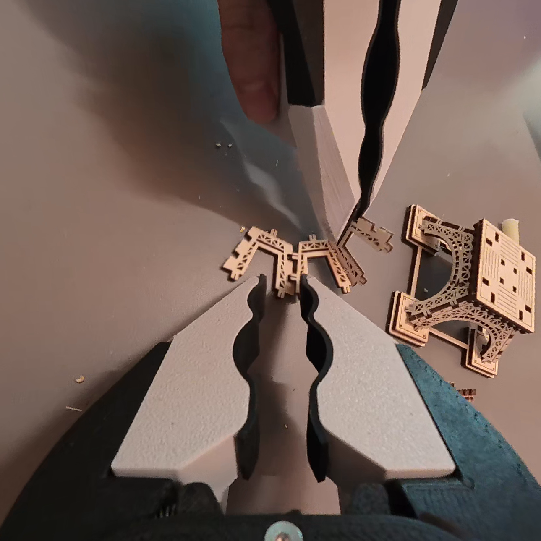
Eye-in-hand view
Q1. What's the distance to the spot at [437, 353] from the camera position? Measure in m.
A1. 0.188

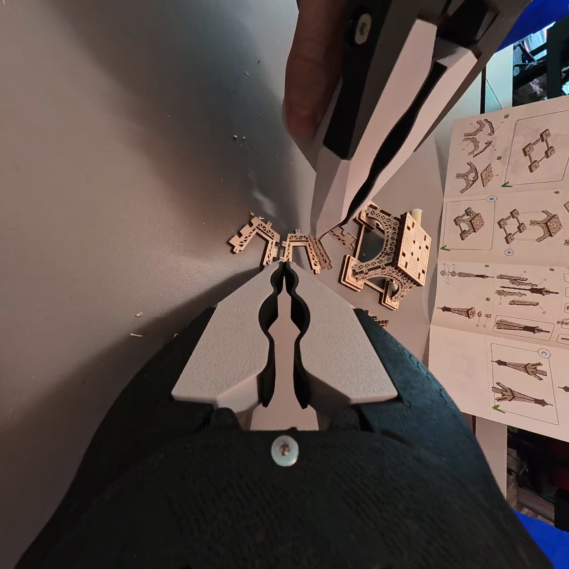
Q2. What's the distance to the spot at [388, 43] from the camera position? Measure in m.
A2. 0.067

